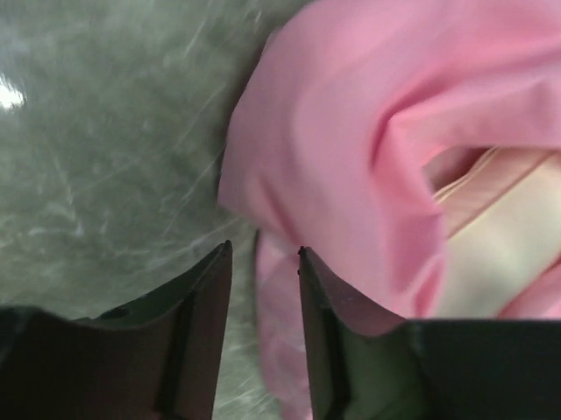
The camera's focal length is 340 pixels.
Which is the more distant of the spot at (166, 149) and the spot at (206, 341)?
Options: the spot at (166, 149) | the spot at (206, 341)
the spot at (166, 149)
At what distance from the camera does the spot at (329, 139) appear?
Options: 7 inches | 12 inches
7 inches
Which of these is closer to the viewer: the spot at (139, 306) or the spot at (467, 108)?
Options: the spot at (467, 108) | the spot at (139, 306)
the spot at (139, 306)
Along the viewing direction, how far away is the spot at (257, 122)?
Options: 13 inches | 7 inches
7 inches
